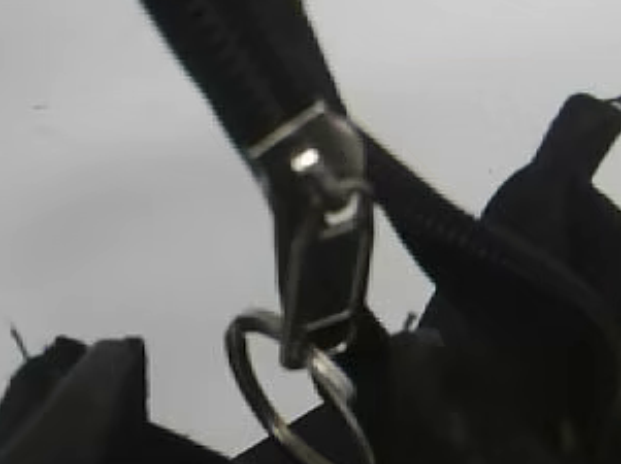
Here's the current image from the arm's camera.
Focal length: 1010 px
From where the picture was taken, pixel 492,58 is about 40 cm away.
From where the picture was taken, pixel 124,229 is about 34 cm away.
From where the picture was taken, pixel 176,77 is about 38 cm away.
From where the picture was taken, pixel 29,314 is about 32 cm away.
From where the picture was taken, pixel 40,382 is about 12 cm away.
